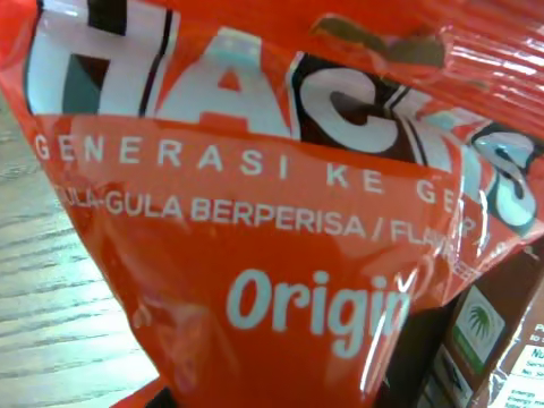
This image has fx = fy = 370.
Input: Quick one: pixel (20, 373) or pixel (238, 336), which is farther out from the camera?
Output: pixel (20, 373)
Input: Quick one: pixel (537, 257) or pixel (6, 256), which is farther out from the camera?
Output: pixel (6, 256)
Input: what depth is pixel (486, 323) at
Measure in mm. Digits only.
Output: 96
Input: In this photo, does pixel (20, 170) lie less than 200 mm from the point the shot was taken from?
Output: yes
